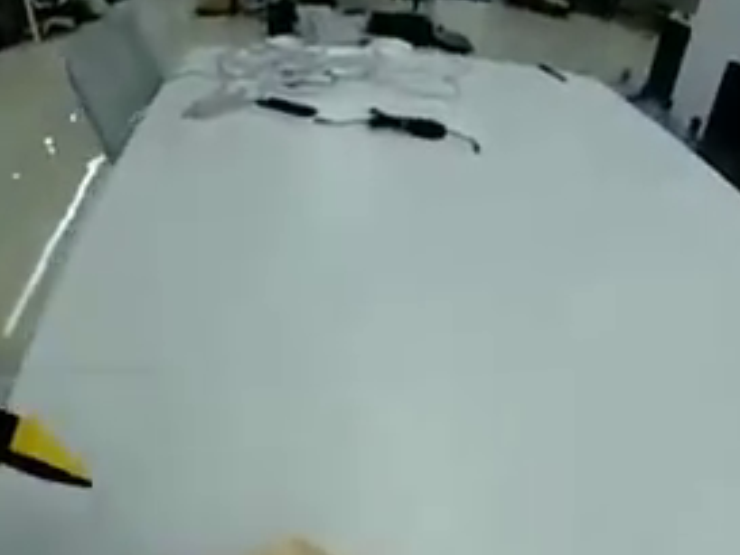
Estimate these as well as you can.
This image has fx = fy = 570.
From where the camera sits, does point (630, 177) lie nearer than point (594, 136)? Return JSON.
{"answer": true}
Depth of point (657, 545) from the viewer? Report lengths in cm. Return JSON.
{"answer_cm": 38.1}
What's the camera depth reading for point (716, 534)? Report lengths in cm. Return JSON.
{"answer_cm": 38.8}
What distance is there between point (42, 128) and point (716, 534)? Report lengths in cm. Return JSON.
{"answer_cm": 380.7}
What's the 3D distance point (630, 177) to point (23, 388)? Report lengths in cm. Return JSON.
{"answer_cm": 100.1}
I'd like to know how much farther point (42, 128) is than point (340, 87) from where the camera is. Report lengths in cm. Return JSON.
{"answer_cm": 198.9}
